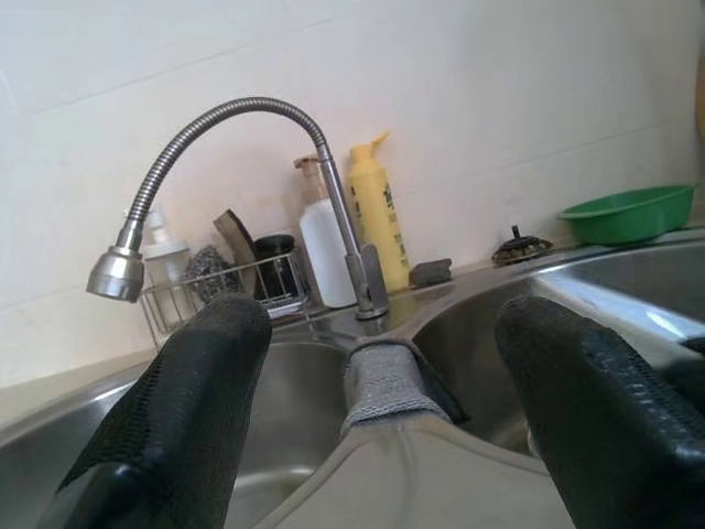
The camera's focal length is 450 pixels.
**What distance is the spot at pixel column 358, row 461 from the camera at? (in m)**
0.234 meters

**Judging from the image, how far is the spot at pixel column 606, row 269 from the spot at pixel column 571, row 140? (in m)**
0.191 meters

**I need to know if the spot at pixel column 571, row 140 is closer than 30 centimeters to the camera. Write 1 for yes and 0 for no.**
0

